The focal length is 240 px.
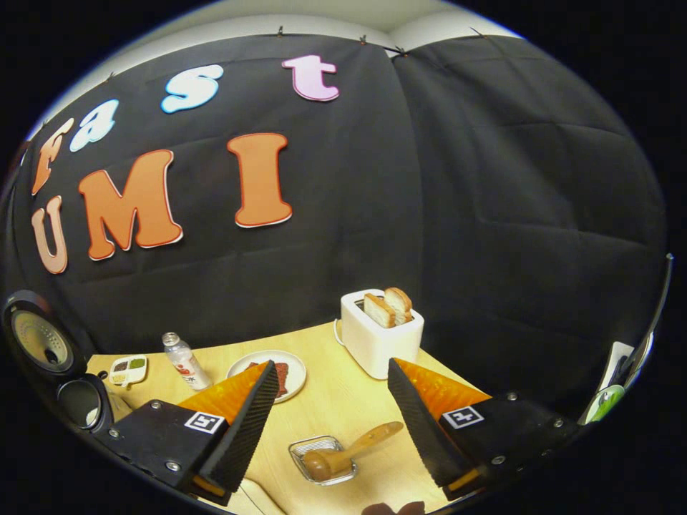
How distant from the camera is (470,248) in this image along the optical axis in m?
0.658

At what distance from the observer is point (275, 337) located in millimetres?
631

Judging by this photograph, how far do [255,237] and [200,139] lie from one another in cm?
35.9

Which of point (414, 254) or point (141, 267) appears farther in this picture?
point (414, 254)

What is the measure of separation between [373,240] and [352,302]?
32.5 centimetres

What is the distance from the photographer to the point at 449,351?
0.754 m

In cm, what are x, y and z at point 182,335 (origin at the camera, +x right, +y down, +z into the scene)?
(-50.5, 28.1, 55.0)

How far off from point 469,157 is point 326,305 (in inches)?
28.81

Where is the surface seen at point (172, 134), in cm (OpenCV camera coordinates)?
(-45.0, -38.4, 39.6)

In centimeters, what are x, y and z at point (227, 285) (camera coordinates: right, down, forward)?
(-32.6, 8.8, 58.6)

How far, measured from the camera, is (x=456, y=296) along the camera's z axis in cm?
72.1

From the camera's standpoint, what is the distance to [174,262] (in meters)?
0.500

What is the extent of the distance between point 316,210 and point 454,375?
0.608 meters

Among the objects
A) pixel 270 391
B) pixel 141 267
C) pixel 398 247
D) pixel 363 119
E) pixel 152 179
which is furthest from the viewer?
pixel 398 247

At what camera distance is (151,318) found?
0.493 m

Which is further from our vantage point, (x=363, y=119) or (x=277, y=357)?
(x=363, y=119)

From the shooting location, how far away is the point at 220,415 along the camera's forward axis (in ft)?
0.214

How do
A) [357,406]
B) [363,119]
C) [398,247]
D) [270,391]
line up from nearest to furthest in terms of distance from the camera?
[270,391] < [357,406] < [363,119] < [398,247]

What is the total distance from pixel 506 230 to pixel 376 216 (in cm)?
42.6

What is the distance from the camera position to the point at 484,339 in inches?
24.80

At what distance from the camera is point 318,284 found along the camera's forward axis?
28.08 inches

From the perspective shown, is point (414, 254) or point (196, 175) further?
point (414, 254)

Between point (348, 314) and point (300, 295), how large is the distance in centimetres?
25.0
